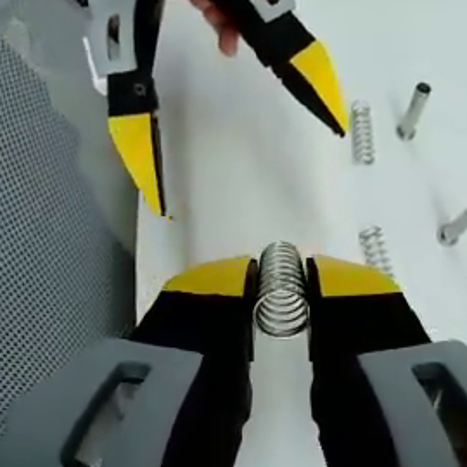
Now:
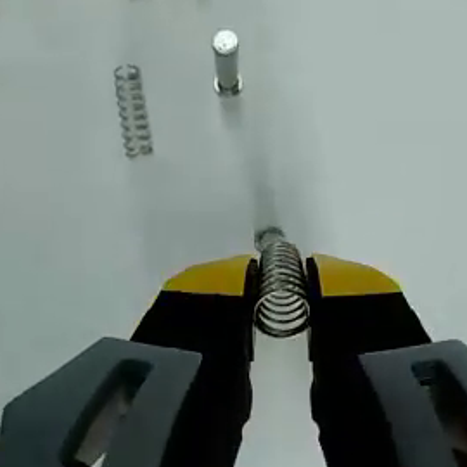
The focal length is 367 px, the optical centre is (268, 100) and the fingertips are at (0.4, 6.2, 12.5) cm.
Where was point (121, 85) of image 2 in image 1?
[370, 244]
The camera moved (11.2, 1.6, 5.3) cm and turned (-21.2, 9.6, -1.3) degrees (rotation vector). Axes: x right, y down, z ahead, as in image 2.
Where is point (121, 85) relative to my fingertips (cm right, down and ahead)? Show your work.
In image 1: (370, 244)
Lens distortion: too large to triangulate
Estimated depth ≈ 20.9 cm
Right of the camera ≈ -8.8 cm
Down from the camera ≈ -0.9 cm
From the fingertips = (right, down, depth) − fingertips = (-8.8, -0.9, 20.9) − (0.4, 6.2, 12.5) = (-9.2, -7.1, 8.4) cm
Is that point where the fingertips would close? no
